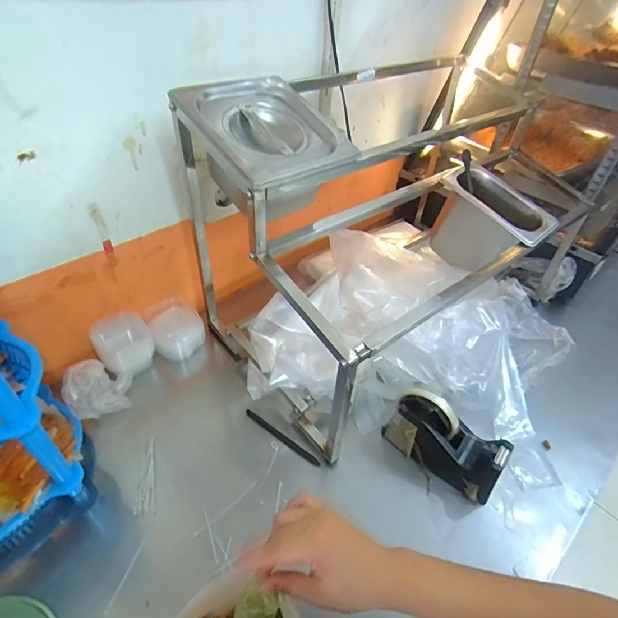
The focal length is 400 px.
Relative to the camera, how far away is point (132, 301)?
2.197ft

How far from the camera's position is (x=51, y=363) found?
61.8 centimetres

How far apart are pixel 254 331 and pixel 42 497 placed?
0.363 m

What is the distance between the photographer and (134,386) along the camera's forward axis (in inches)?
26.24

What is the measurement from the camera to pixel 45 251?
1.729 ft

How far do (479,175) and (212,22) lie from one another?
47.7 cm

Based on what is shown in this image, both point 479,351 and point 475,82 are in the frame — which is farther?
point 475,82

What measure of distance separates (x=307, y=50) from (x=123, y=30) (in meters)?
0.294

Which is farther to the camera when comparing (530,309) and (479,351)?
(530,309)

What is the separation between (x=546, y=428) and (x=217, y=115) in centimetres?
65.4

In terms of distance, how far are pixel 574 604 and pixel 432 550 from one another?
0.213 metres

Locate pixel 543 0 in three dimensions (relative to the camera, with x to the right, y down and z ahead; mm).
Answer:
(388, -510, 668)

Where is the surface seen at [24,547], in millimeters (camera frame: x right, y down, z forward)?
(-364, 304, 515)

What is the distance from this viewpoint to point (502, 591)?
33.1cm

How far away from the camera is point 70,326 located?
24.16 inches

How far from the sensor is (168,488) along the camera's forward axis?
537 mm

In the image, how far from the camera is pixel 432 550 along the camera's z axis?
51.5cm

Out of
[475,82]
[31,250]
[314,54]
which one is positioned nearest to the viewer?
[31,250]

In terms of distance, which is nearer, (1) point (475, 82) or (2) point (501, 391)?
(2) point (501, 391)

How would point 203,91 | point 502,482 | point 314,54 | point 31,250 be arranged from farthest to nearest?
1. point 314,54
2. point 502,482
3. point 31,250
4. point 203,91

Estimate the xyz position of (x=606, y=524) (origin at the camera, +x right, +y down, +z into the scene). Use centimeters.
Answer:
(101.6, 73.4, 137.8)

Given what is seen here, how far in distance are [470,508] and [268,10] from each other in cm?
73.5

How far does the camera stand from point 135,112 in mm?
517
